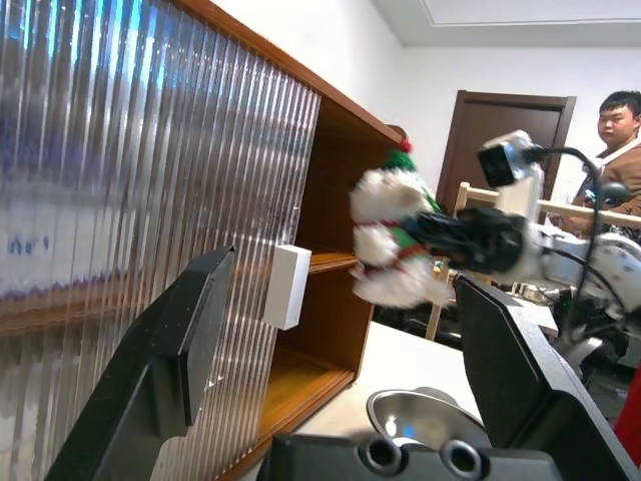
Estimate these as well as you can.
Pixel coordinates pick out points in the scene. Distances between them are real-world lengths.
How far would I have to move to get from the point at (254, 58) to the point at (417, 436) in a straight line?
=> Approximately 0.386 meters.
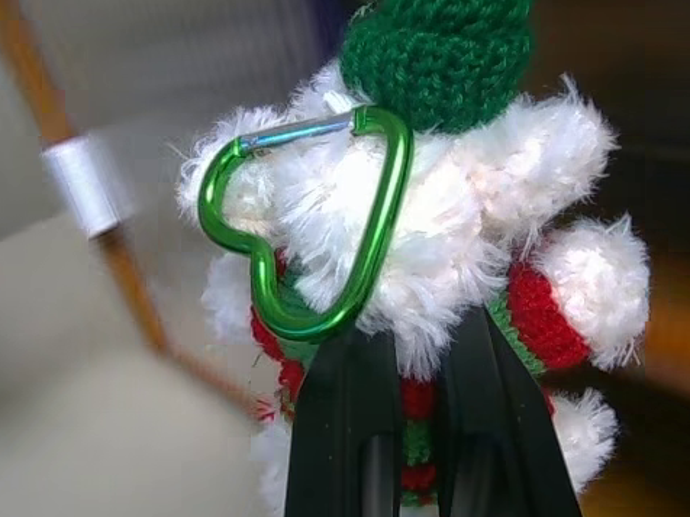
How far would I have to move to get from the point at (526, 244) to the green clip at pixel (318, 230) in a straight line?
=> Approximately 0.037 meters.
